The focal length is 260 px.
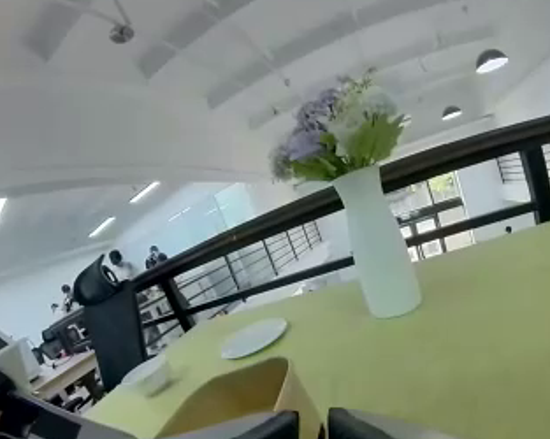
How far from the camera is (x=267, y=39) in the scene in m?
3.524

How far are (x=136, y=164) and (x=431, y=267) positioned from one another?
3313mm

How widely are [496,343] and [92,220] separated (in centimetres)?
575.2

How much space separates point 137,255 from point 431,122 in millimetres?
6470

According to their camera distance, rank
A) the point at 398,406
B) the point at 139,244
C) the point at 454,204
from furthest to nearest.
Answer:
the point at 139,244 → the point at 454,204 → the point at 398,406

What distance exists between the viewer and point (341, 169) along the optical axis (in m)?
0.371

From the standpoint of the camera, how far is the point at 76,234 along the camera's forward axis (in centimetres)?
447.1

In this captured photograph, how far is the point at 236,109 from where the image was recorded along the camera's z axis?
471.5cm

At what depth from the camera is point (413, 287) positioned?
0.362m

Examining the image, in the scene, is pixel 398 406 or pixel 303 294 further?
pixel 303 294

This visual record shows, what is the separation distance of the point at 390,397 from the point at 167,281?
41.46 inches

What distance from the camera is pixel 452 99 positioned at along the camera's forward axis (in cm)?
446.4

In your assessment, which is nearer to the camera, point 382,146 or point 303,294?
point 382,146

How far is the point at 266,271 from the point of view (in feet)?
15.572

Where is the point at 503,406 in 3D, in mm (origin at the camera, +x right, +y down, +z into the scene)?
(184, 145, 131)

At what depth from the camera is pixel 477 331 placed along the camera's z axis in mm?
237

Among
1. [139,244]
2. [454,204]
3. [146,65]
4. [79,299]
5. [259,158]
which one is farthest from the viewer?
[259,158]

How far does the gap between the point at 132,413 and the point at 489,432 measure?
0.529 metres

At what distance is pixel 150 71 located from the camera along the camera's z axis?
3343mm

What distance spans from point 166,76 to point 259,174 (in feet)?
8.480

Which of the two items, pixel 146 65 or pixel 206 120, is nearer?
pixel 146 65

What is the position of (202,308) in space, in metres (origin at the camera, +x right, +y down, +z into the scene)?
(-0.306, 0.357, 1.048)

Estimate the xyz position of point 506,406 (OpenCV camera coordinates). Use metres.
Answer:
(0.186, 0.144, 0.129)
